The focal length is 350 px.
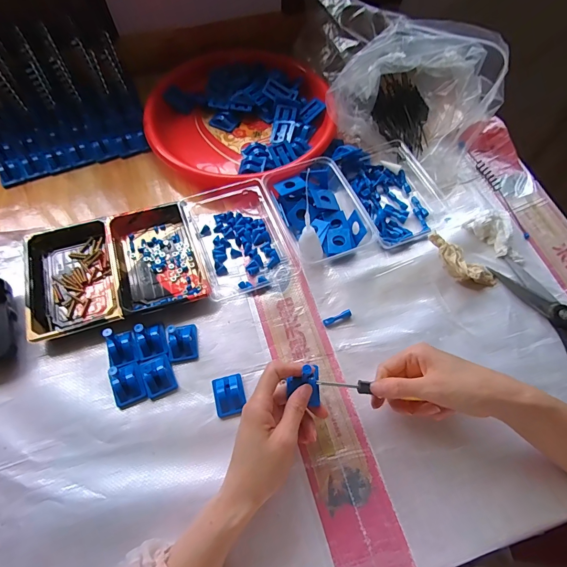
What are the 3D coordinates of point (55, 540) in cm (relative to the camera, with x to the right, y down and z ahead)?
(-22.0, 25.0, 32.5)

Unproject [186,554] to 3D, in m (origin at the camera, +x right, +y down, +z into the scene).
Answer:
(-0.082, 0.229, 0.278)

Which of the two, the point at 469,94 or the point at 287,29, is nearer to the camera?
the point at 469,94

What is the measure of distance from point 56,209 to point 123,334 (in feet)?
0.849

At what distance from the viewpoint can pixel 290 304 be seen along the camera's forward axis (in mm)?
458

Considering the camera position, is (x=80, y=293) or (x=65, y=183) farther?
(x=65, y=183)

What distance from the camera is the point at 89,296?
47.1cm

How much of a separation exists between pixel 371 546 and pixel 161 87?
72.3 centimetres

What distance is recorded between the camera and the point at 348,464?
0.357 meters

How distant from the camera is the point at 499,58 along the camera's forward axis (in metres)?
0.525

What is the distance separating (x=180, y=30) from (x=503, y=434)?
0.821 metres

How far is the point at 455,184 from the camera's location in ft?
1.816

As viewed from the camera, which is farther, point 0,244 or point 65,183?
point 65,183

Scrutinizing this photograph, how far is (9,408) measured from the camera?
15.68 inches

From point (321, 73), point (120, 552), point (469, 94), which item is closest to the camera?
point (120, 552)

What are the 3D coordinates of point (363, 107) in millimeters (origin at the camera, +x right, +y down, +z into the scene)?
(124, -265, 564)

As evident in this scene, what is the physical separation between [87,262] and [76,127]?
264mm

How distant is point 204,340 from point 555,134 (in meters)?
1.647

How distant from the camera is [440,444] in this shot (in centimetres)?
36.5

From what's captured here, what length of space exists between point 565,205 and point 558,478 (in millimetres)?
1705

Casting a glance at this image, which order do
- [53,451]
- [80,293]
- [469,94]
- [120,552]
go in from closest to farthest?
[120,552], [53,451], [80,293], [469,94]

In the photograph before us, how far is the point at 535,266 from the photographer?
0.482 metres

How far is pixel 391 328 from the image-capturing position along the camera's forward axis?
439mm
